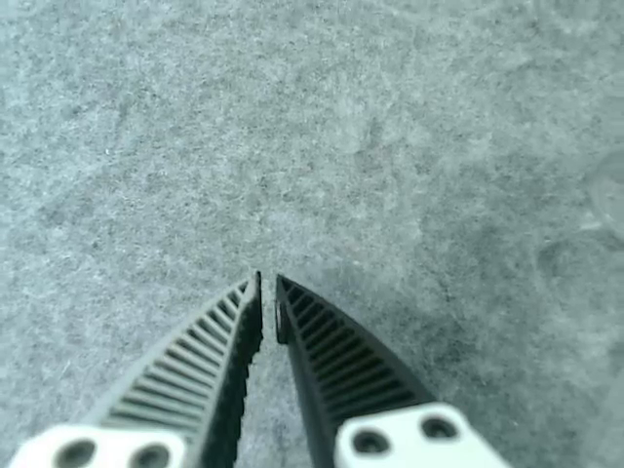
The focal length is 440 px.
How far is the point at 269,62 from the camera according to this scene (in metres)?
0.175

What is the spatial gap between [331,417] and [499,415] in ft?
0.271

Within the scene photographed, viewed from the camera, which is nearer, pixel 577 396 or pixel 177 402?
pixel 177 402

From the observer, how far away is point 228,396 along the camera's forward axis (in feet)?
0.306

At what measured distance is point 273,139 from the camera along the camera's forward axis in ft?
0.546

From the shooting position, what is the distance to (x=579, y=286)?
14.9cm

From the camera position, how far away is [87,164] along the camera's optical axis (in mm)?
166

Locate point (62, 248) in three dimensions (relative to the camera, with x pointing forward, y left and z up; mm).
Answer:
(158, 89, -3)

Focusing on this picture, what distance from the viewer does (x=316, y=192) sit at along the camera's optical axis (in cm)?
16.0

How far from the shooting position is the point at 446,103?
0.553 feet

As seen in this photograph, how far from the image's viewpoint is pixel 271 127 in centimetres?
16.8

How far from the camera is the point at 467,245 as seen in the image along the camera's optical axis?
154 mm

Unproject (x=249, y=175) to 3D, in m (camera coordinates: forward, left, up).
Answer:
(0.163, 0.023, 0.023)

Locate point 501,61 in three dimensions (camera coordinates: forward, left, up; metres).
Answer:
(0.173, -0.074, 0.069)

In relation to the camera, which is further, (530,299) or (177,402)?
(530,299)

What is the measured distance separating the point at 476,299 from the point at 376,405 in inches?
3.07

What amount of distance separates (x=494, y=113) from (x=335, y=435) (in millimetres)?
137

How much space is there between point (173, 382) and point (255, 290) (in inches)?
1.54

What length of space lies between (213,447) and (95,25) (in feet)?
0.583
